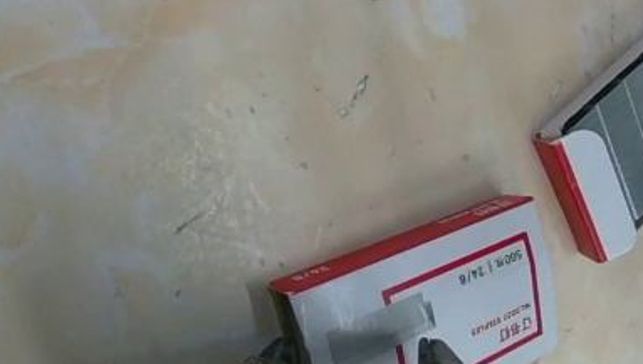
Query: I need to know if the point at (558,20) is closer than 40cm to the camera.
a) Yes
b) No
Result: a) Yes
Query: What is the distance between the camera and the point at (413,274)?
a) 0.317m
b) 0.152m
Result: b) 0.152m
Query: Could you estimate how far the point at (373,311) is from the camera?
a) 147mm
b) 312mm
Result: a) 147mm
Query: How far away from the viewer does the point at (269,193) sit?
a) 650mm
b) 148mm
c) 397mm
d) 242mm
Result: b) 148mm
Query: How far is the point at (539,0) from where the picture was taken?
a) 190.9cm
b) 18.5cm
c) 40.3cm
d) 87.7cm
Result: b) 18.5cm
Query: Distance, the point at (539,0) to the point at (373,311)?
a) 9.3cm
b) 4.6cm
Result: a) 9.3cm
